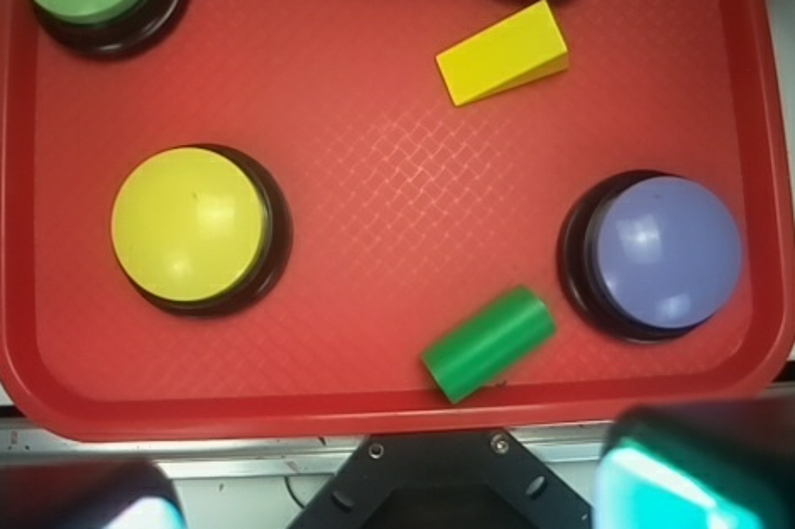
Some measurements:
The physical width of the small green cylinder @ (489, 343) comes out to 2.9 centimeters.
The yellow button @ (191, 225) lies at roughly 24.4 centimeters from the camera.
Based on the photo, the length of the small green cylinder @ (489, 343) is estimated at 6.1 centimeters.
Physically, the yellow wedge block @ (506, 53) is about 6.0 centimeters in length.
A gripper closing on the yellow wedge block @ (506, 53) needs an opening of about 3.1 centimeters.
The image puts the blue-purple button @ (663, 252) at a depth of 24.4 centimeters.
